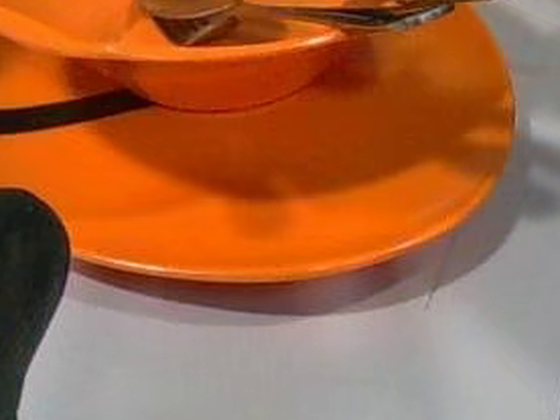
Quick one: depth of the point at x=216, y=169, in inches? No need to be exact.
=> Looks like 11 inches.
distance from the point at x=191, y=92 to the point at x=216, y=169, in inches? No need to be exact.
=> It comes to 1 inch.
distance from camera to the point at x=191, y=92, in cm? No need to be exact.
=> Around 28 centimetres.
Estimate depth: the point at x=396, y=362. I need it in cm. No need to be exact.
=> I'd say 23 centimetres.
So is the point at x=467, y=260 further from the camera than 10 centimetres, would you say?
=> yes
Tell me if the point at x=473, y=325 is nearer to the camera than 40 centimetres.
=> yes
